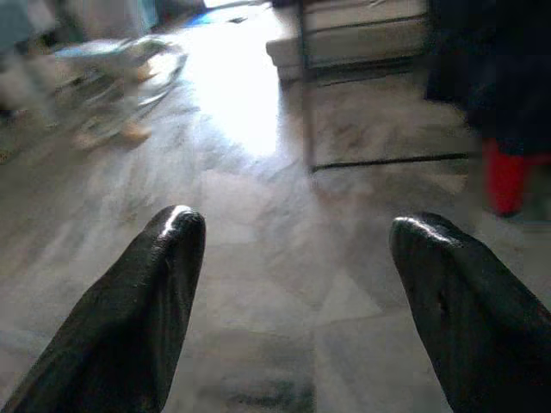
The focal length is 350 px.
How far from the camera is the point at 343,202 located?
3.470 ft

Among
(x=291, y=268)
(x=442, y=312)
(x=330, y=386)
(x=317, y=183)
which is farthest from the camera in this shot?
(x=317, y=183)

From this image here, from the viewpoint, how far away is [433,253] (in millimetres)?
78

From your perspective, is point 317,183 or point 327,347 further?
point 317,183

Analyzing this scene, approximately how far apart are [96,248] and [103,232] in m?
0.063

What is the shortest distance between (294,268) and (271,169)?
42.8 cm

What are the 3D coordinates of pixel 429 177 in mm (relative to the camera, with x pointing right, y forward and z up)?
(465, 1085, 87)

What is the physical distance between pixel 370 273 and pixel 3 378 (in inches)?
35.61

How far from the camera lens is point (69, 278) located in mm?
987

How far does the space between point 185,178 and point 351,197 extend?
594 millimetres

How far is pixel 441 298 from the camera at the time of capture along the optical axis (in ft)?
0.244

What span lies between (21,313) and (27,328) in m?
0.056

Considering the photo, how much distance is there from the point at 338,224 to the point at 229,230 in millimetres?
320

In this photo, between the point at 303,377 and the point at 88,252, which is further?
the point at 88,252

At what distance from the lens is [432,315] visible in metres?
0.079

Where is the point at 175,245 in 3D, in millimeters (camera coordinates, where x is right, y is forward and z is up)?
(-23, 76, -9)

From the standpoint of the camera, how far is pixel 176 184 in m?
1.241

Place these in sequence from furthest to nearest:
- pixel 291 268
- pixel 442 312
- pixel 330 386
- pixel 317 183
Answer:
pixel 317 183 → pixel 291 268 → pixel 330 386 → pixel 442 312

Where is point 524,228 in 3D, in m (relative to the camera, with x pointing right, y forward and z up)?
(0.632, 0.896, -0.058)

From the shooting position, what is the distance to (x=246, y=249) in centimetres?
97.9

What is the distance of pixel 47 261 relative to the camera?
3.441 feet

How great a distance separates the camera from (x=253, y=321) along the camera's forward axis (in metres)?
0.832

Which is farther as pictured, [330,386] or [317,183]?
[317,183]
